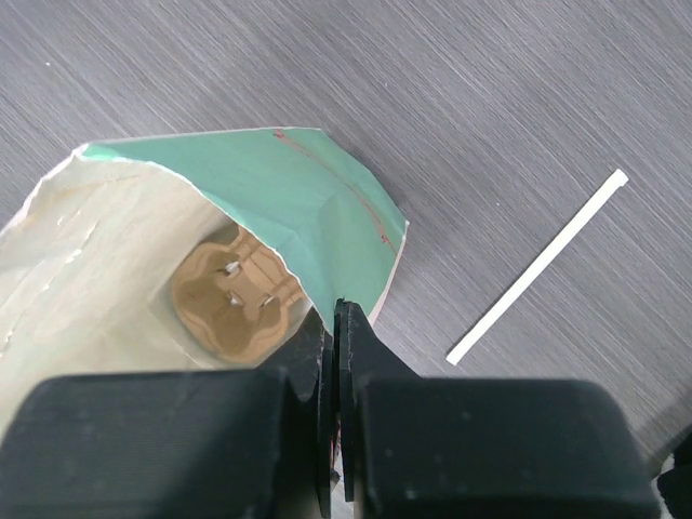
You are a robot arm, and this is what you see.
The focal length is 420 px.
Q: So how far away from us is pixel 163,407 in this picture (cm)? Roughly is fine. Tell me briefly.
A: Close to 3cm.
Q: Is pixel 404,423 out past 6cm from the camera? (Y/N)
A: N.
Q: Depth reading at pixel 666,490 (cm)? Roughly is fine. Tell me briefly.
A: I'd say 38cm.
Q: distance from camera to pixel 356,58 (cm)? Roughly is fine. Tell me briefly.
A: Estimated at 39cm.
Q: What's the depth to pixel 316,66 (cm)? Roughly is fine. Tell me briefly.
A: About 40cm from the camera.
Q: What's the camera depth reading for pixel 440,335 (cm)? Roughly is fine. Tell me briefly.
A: Approximately 42cm.
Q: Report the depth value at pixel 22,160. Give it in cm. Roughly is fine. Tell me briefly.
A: I'd say 42cm.
